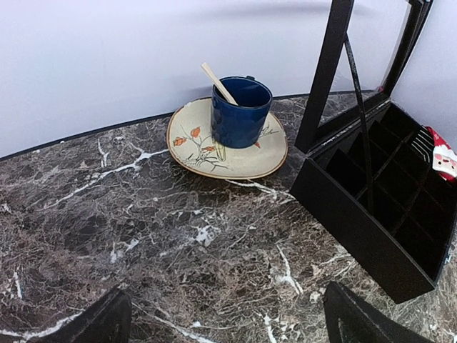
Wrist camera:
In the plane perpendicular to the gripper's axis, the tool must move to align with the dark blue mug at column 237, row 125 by 19 millimeters right and 5 millimeters up.
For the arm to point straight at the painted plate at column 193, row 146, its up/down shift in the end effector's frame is 35 millimeters down.
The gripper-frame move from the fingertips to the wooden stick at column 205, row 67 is 27 millimeters left, 88 millimeters up and 307 millimeters forward.
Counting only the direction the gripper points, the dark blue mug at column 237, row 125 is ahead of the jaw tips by 284 millimeters.
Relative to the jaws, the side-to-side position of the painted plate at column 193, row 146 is 49 millimeters left.
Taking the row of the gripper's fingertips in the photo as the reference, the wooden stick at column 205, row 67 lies above it.
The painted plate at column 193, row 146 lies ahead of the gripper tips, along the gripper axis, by 307 millimeters.
